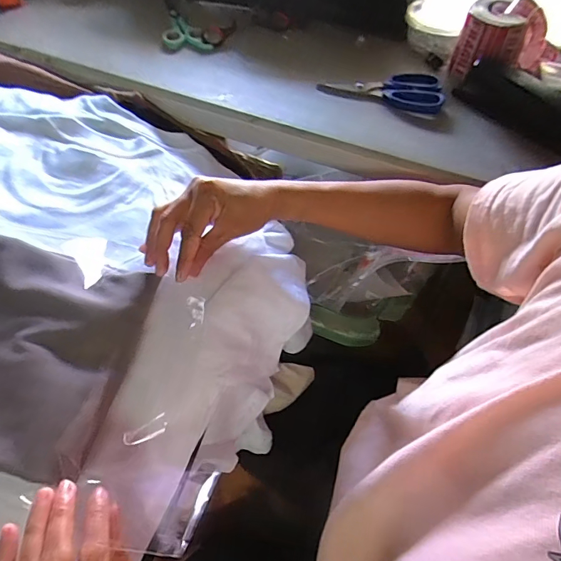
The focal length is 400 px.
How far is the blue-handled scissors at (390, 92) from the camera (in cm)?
53.6
